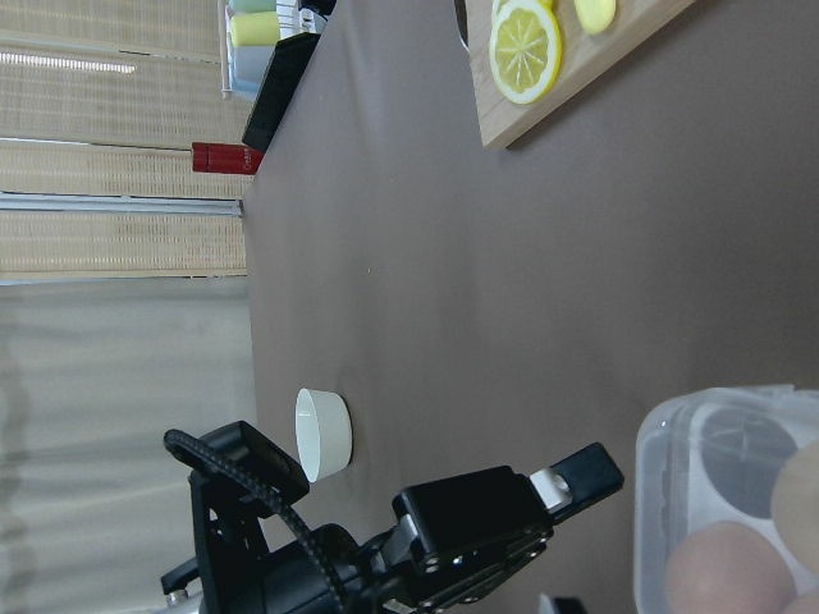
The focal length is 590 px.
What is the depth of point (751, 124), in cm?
24.4
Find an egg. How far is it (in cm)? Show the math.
Location: (726, 569)
Opposite edges: (666, 567), (787, 567)
Apparent size = 787 − 666 = 121 px
Actual size ≈ 4.2 cm
Distance = focal length × actual size ÷ apparent size = 590 × 4.2 ÷ 121 = 20.5 cm
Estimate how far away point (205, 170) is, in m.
1.290
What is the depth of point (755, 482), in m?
0.204
